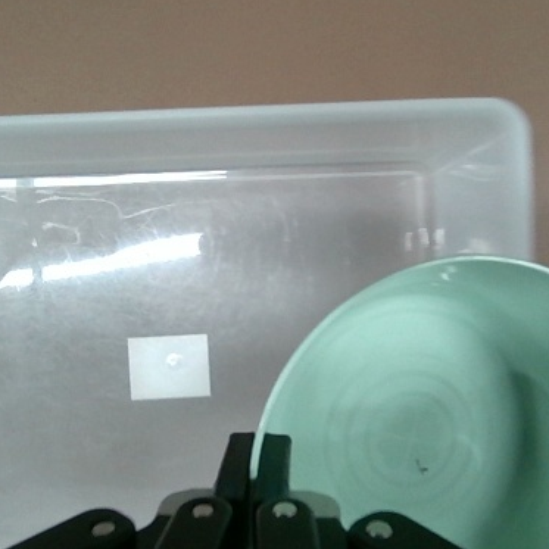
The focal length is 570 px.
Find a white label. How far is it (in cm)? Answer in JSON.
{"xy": [168, 365], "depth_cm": 32.0}
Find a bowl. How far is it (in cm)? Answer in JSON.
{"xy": [480, 430], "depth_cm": 18.8}
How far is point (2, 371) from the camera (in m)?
0.31
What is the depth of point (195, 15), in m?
0.31
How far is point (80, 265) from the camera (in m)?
0.31
